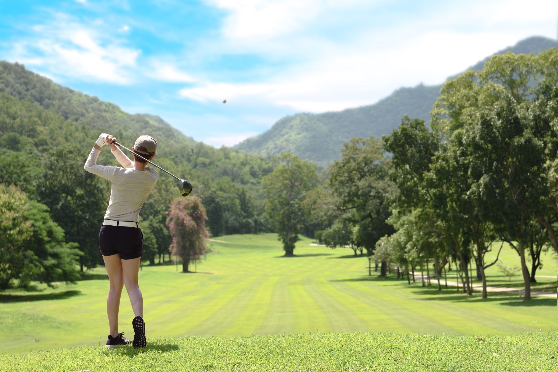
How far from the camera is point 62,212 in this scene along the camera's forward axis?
149 ft

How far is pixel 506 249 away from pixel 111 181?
277 ft

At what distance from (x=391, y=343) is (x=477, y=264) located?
30589 millimetres

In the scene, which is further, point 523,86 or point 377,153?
point 377,153

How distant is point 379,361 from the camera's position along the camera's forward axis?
16.6ft

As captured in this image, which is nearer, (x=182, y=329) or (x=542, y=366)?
(x=542, y=366)

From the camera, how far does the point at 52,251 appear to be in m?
30.0

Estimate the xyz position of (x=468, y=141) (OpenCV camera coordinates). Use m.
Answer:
(9.27, -2.16, 21.36)

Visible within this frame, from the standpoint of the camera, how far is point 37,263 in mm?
27812

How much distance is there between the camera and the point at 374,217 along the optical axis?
44.8 metres

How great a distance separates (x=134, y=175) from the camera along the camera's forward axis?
551cm

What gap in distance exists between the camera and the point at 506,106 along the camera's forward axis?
20203 millimetres

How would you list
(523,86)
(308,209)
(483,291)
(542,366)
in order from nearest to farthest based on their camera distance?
(542,366) < (483,291) < (523,86) < (308,209)

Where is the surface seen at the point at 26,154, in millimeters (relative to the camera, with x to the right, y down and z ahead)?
(-45214, -5709, 78125)

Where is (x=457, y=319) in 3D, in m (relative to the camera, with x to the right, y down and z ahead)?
(6.29, 4.70, 15.36)

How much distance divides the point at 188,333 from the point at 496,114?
16.7 meters

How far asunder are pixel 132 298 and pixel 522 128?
66.3ft

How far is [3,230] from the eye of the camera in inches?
1015

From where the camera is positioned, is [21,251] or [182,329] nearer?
[182,329]

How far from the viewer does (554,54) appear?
27.7 meters

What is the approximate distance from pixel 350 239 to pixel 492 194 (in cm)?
4716

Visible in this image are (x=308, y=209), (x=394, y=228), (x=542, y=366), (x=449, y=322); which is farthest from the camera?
(x=308, y=209)

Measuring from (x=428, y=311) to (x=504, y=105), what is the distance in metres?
10.1
